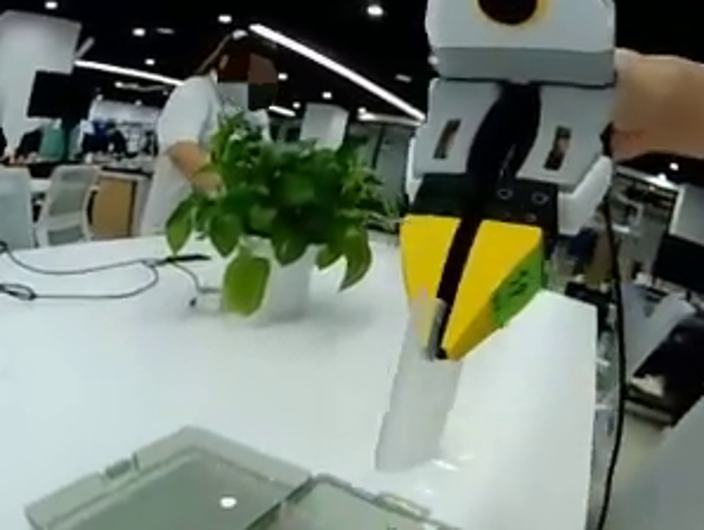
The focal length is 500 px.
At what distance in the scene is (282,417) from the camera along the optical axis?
0.465 m

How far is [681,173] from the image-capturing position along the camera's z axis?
4.818 meters

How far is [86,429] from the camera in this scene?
371 mm

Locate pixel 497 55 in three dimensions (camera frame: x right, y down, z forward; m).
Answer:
(0.057, -0.090, 0.189)

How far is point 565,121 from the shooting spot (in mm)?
178

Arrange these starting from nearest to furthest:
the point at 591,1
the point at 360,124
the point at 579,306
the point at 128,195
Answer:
1. the point at 591,1
2. the point at 579,306
3. the point at 128,195
4. the point at 360,124

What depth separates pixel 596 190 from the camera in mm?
165

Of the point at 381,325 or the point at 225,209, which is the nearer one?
the point at 225,209

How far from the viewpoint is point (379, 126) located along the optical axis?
5.458 m

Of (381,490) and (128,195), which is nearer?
(381,490)

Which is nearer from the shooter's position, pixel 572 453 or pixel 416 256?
pixel 416 256

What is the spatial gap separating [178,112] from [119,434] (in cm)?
136.7

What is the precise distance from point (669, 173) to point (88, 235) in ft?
18.630

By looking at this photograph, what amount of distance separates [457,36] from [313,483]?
0.873 feet

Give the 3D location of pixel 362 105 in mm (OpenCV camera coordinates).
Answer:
(96, -1931, 5796)

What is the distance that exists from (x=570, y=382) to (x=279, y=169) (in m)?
0.566

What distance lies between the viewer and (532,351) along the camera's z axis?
88.4 centimetres

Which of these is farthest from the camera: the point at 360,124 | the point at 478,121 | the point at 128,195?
the point at 360,124

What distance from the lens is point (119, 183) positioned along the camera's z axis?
4486mm

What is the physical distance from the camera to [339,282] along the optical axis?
3.746ft

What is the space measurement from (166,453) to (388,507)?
0.165 meters

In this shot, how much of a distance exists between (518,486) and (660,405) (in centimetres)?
265.4

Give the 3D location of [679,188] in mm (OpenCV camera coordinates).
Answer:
(3651, -1069, 4786)
